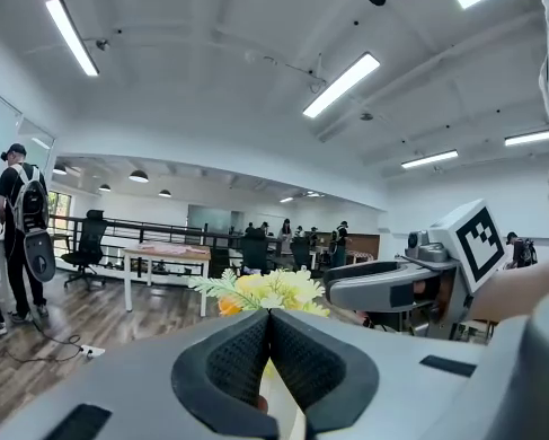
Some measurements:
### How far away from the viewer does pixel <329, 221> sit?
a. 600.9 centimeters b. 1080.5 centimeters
a. 600.9 centimeters

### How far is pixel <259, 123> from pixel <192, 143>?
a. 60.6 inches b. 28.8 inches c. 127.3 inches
a. 60.6 inches

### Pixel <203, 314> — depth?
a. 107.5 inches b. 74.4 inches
b. 74.4 inches

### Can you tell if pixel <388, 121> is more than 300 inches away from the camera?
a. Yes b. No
b. No

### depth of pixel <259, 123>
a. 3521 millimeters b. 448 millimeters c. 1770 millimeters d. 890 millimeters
a. 3521 millimeters

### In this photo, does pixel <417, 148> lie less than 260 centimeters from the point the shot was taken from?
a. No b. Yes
a. No

